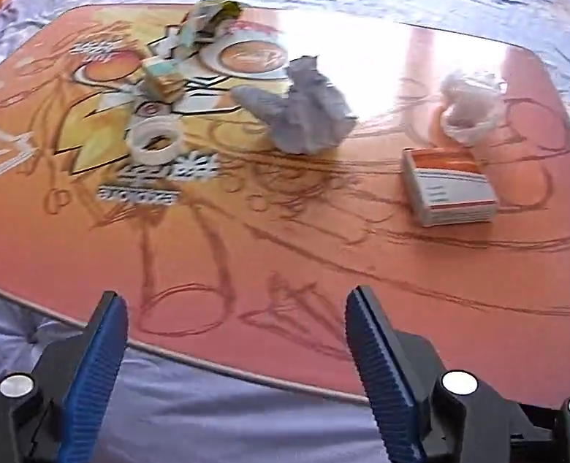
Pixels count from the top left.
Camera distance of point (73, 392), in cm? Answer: 7.6cm or so.
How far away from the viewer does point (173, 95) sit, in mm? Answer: Close to 327mm.
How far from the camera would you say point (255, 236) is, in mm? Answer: The camera is 252mm from point (255, 236).
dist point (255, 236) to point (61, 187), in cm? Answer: My estimate is 13.8cm.
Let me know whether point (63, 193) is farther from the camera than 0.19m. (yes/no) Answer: Yes
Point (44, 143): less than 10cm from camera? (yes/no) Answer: No
